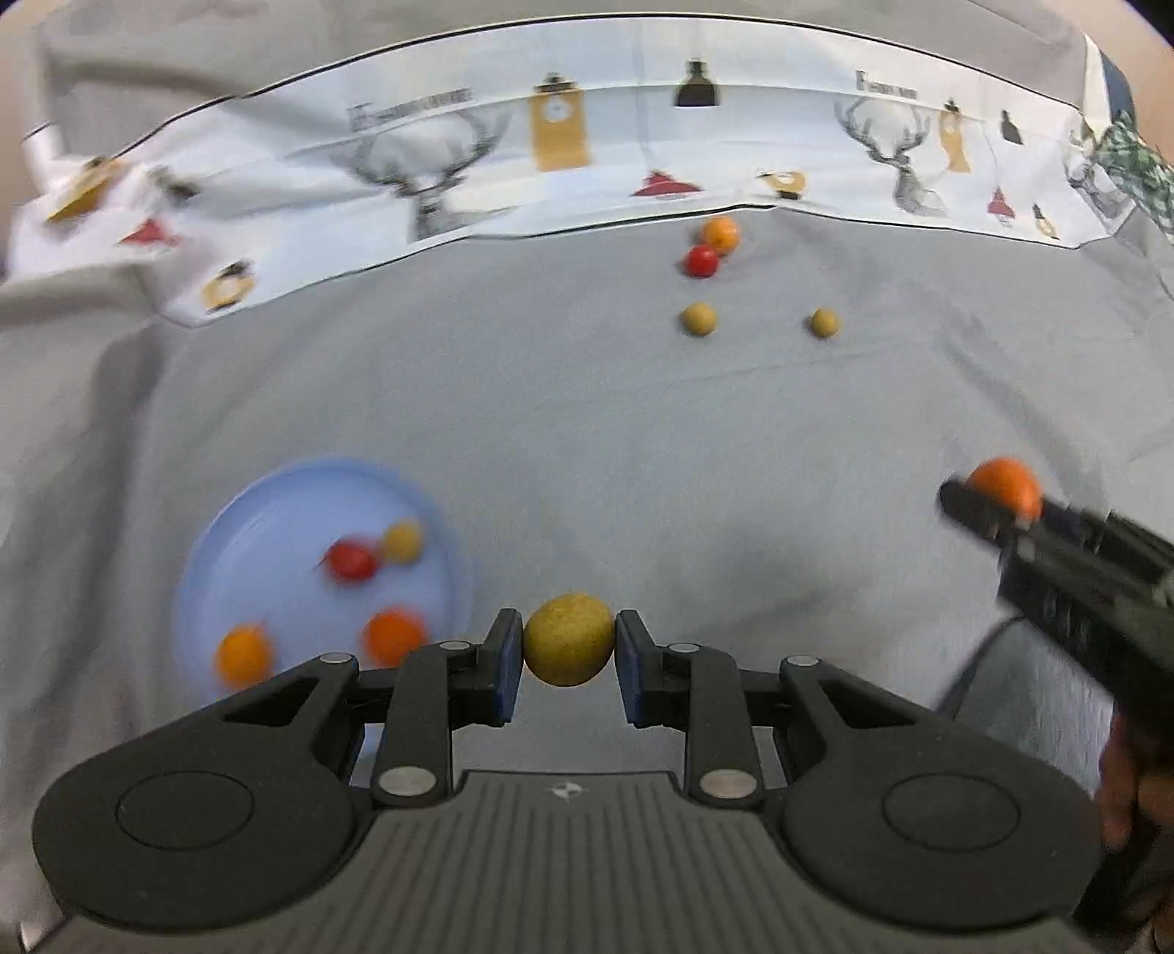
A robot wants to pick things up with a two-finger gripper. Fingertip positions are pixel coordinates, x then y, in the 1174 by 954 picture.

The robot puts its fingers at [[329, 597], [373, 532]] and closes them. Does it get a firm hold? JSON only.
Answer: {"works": true}

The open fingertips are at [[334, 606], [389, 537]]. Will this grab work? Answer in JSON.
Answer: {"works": false, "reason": "blocked"}

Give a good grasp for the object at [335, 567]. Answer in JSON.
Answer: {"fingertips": [[336, 594], [371, 536]]}

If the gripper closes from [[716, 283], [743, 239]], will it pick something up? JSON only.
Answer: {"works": false, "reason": "slips"}

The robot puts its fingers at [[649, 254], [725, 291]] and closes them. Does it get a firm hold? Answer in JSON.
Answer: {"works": false, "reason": "slips"}

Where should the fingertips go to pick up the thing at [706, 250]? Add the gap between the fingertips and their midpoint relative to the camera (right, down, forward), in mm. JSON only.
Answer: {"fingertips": [[695, 236], [737, 258]], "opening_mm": 47, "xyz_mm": [135, -228, 463]}

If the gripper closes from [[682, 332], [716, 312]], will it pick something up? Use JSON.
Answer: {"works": true}

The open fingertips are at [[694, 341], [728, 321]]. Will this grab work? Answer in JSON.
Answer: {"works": false, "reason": "slips"}

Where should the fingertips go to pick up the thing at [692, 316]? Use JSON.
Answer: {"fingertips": [[668, 302], [729, 344]]}

